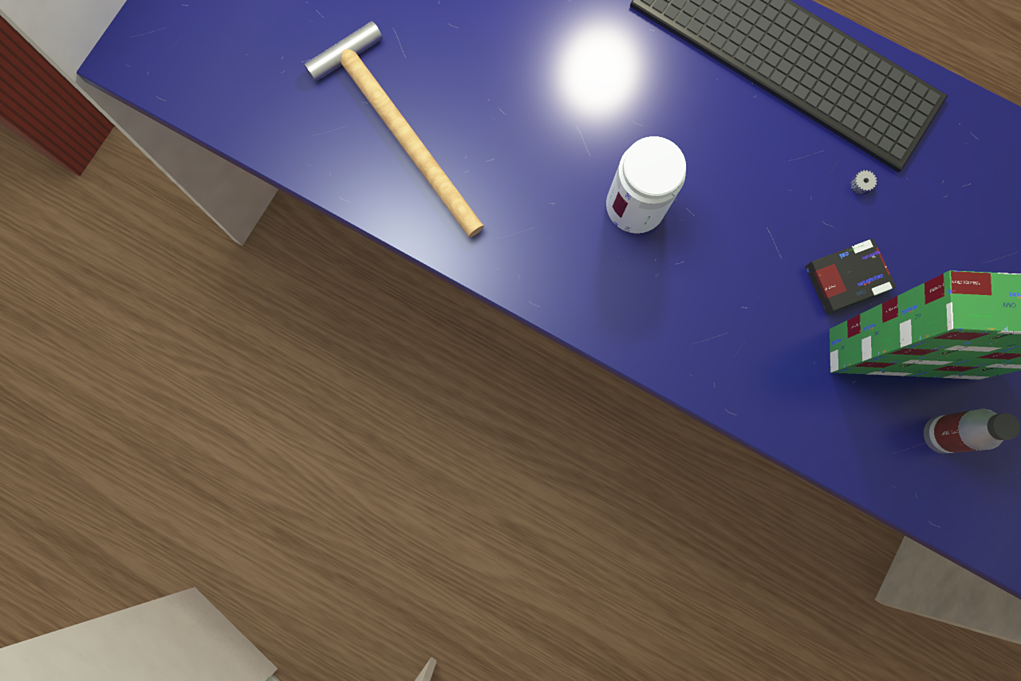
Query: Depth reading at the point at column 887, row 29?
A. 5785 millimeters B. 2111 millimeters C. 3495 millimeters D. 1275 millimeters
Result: B
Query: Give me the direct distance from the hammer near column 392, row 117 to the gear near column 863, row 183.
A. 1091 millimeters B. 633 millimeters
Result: B
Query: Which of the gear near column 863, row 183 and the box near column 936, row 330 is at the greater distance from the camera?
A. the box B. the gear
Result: B
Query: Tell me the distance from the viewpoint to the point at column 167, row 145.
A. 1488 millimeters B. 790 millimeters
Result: A
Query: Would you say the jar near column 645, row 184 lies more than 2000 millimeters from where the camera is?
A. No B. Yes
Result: A
